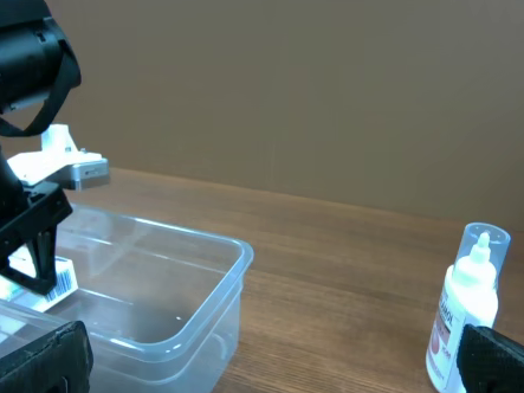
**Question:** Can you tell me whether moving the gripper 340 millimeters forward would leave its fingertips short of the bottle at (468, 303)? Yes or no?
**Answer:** No

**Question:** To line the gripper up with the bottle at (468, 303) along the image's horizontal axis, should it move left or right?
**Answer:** Right

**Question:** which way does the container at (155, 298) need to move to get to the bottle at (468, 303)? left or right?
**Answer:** Right

